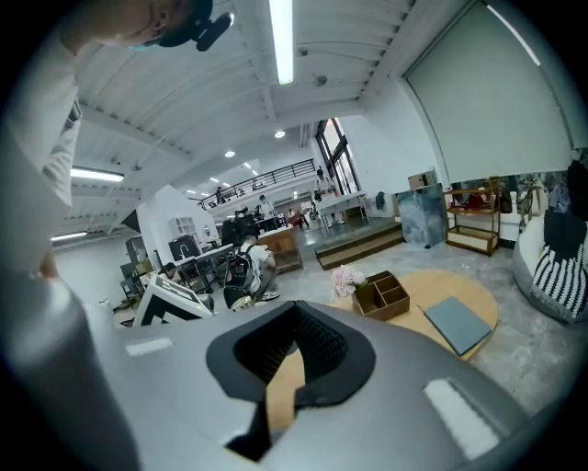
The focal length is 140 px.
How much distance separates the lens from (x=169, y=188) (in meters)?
3.915

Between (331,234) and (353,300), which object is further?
(331,234)

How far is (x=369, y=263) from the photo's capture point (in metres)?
1.729

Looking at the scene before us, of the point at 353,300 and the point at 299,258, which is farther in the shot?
the point at 299,258

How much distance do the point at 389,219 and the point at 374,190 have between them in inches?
34.27

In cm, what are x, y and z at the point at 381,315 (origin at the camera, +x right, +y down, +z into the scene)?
(30.6, 29.3, 41.3)

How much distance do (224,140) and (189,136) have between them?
2.187 ft

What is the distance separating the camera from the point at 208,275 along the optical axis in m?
2.670

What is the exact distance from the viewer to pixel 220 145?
7.508ft

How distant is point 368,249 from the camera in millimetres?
1958

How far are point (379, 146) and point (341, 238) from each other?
2037 mm

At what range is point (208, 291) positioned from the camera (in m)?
2.399

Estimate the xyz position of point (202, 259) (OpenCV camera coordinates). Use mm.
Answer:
(-1752, 475, 2300)

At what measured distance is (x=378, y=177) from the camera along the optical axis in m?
2.756

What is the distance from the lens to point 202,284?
2549 millimetres

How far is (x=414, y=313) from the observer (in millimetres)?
373

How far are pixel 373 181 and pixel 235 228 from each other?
349.0 cm

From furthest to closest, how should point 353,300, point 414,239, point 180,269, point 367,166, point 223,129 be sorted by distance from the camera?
point 367,166, point 180,269, point 223,129, point 414,239, point 353,300

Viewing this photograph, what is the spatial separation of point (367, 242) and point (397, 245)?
497 mm

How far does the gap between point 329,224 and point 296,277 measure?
2.390 m

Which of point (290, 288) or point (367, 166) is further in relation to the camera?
point (367, 166)

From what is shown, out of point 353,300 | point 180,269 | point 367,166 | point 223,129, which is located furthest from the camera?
point 367,166

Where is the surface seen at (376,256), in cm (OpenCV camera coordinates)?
(115.5, 31.5, 184.8)
